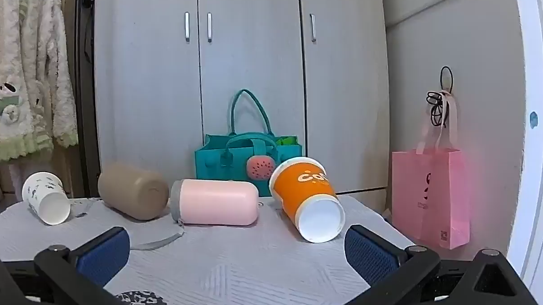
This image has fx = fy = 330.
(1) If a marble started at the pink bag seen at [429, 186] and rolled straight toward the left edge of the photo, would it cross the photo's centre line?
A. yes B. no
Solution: A
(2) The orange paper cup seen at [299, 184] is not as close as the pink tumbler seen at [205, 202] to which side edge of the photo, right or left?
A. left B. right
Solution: A
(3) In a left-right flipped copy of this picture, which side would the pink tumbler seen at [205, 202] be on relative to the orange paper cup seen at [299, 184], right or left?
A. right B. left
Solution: A
